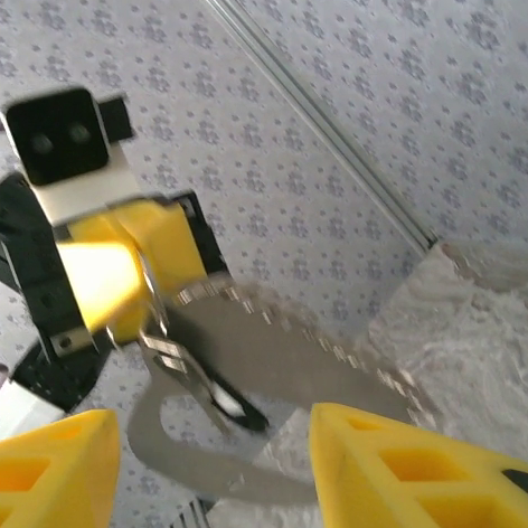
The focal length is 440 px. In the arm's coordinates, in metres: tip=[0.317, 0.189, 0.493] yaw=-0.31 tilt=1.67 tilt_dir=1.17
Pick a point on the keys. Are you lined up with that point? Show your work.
Keys: at (218, 398)
Spot straight below the gripper: below the image
Gap right in the image ≈ -0.017 m
Gap up in the image ≈ 0.050 m
Image right, in the arm's axes = (cos(yaw), sin(yaw)) = (cos(-0.31), sin(-0.31)) = (0.952, -0.305)
Image up, in the arm's axes = (-sin(yaw), cos(yaw)) = (0.305, 0.952)
Move = gap right * image right + gap up * image up = -0.017 * (0.952, -0.305) + 0.050 * (0.305, 0.952) = (-0.001, 0.053) m
Goal = tip + move = (0.317, 0.189) + (-0.001, 0.053) = (0.316, 0.242) m
Distance to move = sqrt((-0.001)^2 + 0.053^2) = 0.053 m
Lined up (within 0.02 m)? 0.053 >= 0.02, so no
